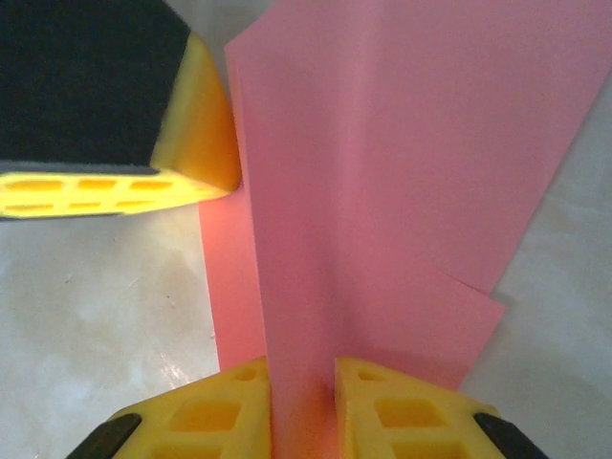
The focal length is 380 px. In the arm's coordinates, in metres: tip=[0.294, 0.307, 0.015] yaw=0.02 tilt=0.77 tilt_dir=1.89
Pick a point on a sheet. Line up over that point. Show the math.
Sheet: at (410, 142)
Going straight down, the gripper lands at: (308, 375)
Gap right in the picture ≈ 0.029 m
Gap up in the picture ≈ 0.061 m
Picture right, in the arm's axes = (cos(yaw), sin(yaw)) = (cos(0.02), sin(0.02)) = (1.000, 0.020)
Picture up, in the arm's axes = (-sin(yaw), cos(yaw)) = (-0.020, 1.000)
Move = gap right × picture right + gap up × picture up = 0.029 × (1.000, 0.020) + 0.061 × (-0.020, 1.000) = (0.028, 0.062) m
New position = tip + move = (0.294, 0.307) + (0.028, 0.062) = (0.322, 0.369) m
Distance to move = √(0.028² + 0.062²) = 0.068 m
Lined up before the move (within 0.02 m)? 0.068 ≥ 0.02, so no
